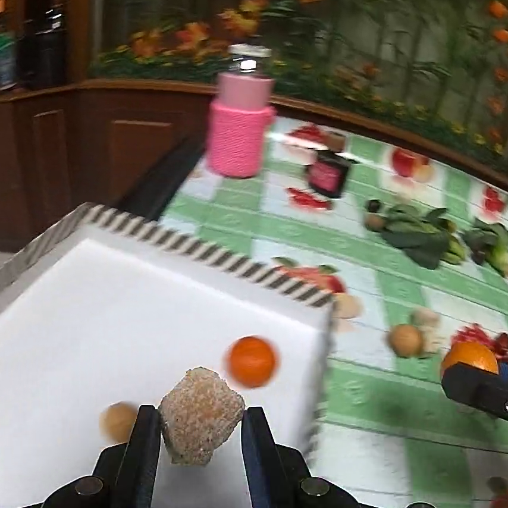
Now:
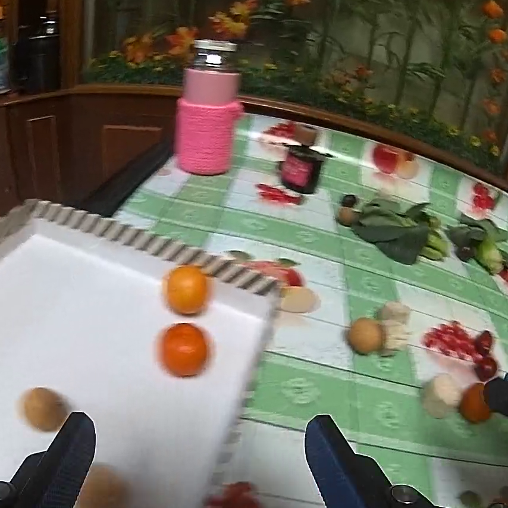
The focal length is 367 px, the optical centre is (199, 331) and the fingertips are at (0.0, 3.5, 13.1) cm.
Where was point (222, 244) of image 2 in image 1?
[265, 251]
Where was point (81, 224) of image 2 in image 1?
[137, 232]
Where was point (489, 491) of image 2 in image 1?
out of view
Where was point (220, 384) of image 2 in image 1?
[290, 391]
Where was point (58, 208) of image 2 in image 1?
[112, 215]
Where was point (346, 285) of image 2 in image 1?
[381, 291]
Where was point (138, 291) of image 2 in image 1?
[195, 300]
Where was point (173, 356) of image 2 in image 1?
[244, 368]
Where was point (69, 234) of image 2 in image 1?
[121, 241]
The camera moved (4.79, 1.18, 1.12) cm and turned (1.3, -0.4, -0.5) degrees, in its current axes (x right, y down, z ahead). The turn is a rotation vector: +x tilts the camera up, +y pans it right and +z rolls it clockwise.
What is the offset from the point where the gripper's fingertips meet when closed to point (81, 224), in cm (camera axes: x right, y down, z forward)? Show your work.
In image 1: (137, 232)
Lens distortion: too large to triangulate
Estimated depth ≈ 28.2 cm
Right of the camera ≈ -9.7 cm
Down from the camera ≈ -8.8 cm
Offset = (right, down, depth) - fingertips = (-9.7, -8.8, 28.2) - (0.0, 3.5, 13.1) = (-9.7, -12.3, 15.1) cm
Would closing now pinch that exact spot? no
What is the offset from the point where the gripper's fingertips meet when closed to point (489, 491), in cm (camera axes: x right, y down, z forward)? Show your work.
In image 1: out of view, so can't triangulate
Estimated depth ≈ 18.1 cm
Right of the camera ≈ 20.6 cm
Down from the camera ≈ 11.4 cm
Offset = (right, down, depth) - fingertips = (20.6, 11.4, 18.1) - (0.0, 3.5, 13.1) = (20.6, 7.9, 5.0) cm
Would closing now pinch that exact spot? no
